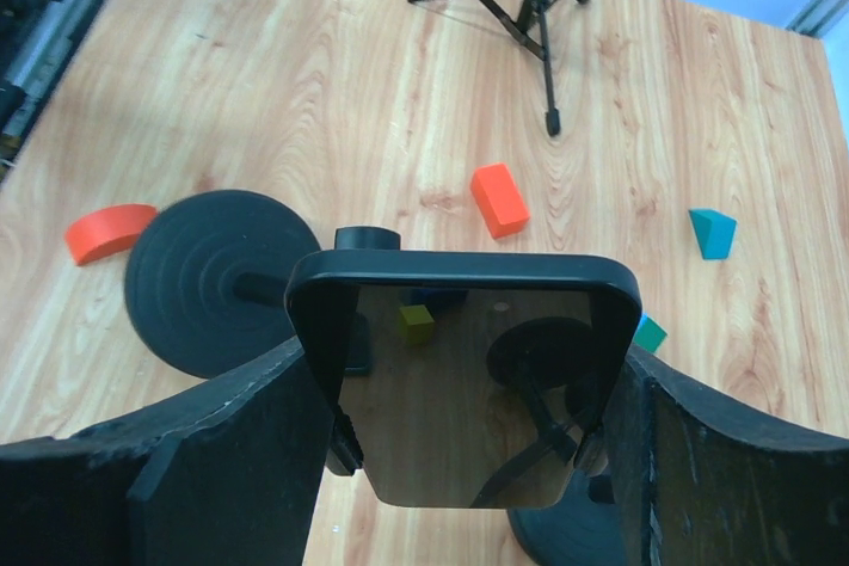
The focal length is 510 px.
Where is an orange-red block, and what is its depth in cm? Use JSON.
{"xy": [102, 234], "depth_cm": 31.8}
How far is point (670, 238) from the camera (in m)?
0.441
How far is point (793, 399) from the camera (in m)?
0.409
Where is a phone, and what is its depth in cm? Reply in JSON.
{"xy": [499, 330], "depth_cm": 10.6}
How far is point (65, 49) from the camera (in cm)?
37.8
